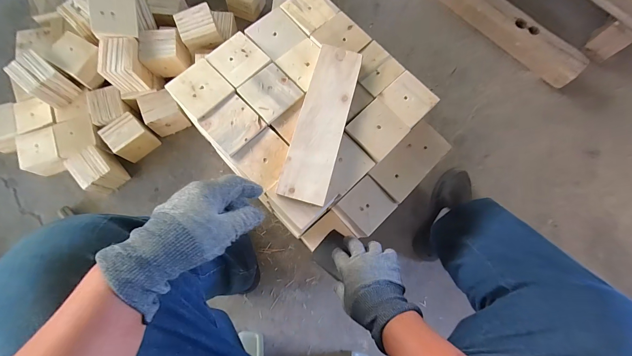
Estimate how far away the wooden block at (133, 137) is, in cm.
76.4
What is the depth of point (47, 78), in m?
0.67
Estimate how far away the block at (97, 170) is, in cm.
73.5
